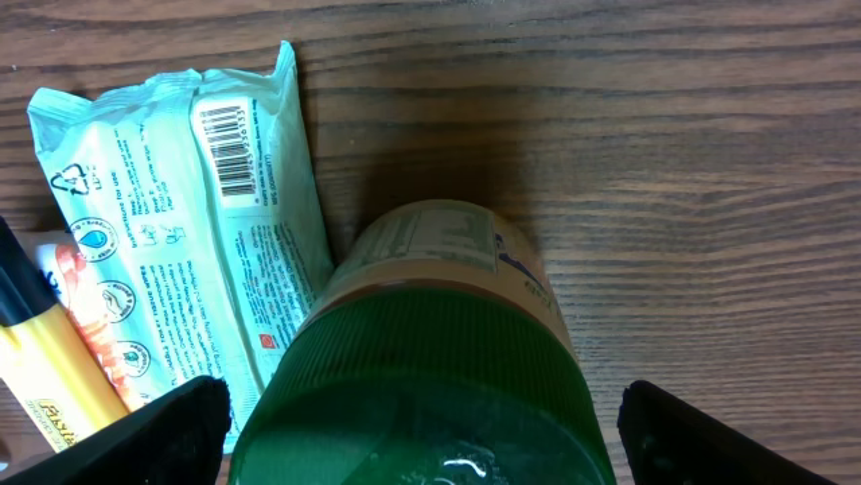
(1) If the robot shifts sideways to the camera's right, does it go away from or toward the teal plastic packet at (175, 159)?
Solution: away from
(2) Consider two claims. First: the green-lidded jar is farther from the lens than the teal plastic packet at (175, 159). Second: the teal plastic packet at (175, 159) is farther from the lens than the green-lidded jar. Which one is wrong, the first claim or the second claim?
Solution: the first claim
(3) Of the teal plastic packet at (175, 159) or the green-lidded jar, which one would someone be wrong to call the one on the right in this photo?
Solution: the teal plastic packet
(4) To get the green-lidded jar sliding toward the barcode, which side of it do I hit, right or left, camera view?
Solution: right
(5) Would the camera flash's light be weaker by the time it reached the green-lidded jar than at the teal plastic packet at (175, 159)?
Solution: no
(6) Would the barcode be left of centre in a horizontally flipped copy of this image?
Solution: no
